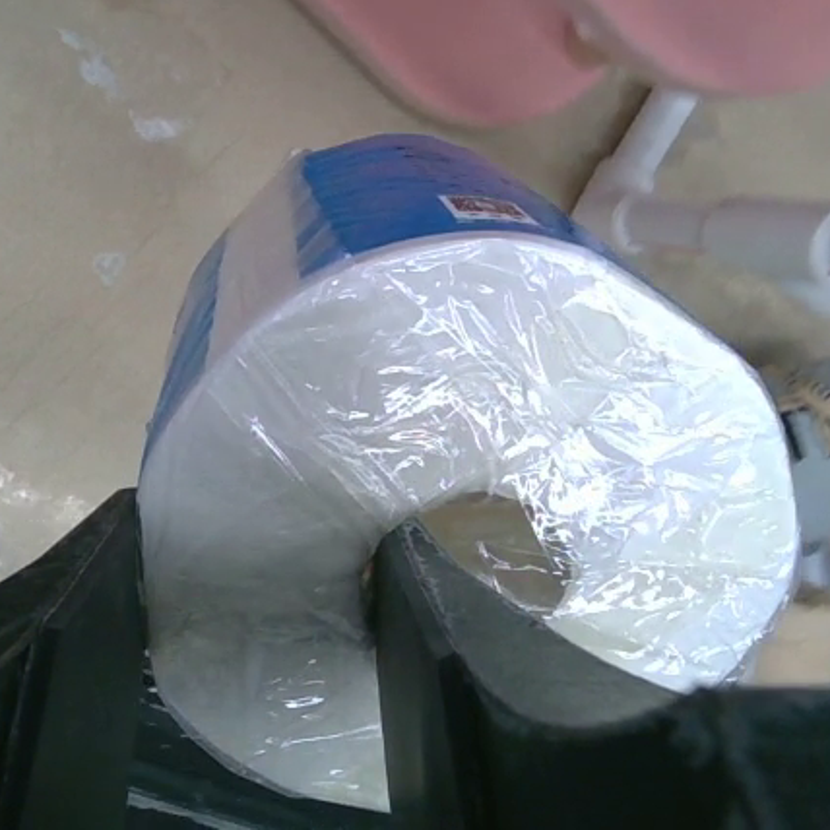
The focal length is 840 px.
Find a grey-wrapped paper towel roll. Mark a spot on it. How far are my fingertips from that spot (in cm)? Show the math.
Where the fingertips would meet: at (266, 507), depth ≈ 14.8 cm
Grey-wrapped paper towel roll: at (431, 359), depth ≈ 12.2 cm
Ahead = object depth - fingertip depth = 12.2 - 14.8 = -2.6 cm
Right of the fingertips ≈ 2.5 cm
Down from the fingertips ≈ -2.6 cm
Straight-line distance = √(ahead² + right² + down²) = √((-2.6)² + 2.5² + (-2.6)²) = 4.4 cm
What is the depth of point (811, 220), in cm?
33.6
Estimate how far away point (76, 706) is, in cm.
8.2
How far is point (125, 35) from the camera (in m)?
0.397
